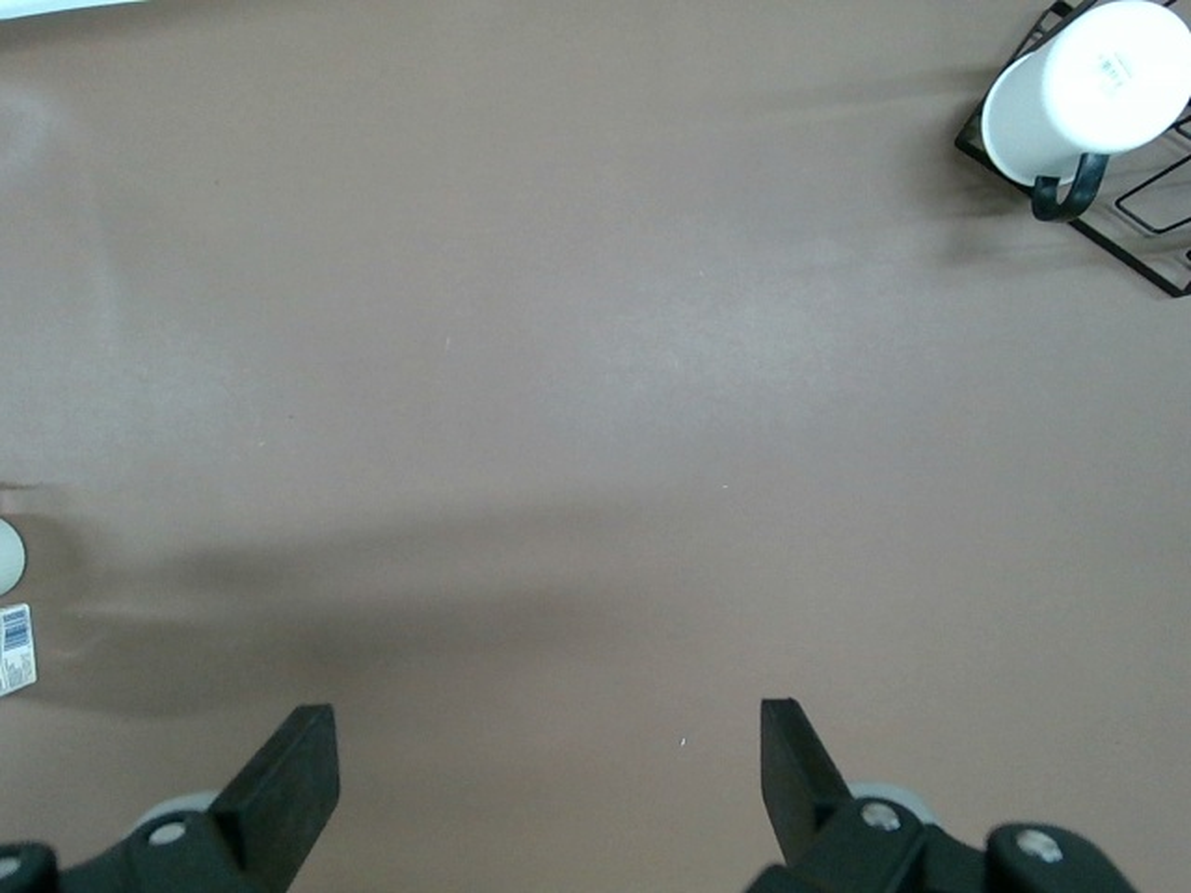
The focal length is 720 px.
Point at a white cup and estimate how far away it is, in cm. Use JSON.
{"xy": [1100, 84], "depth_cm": 43.5}
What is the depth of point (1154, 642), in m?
0.60
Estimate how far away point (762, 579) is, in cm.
61.0
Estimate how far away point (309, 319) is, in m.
0.61
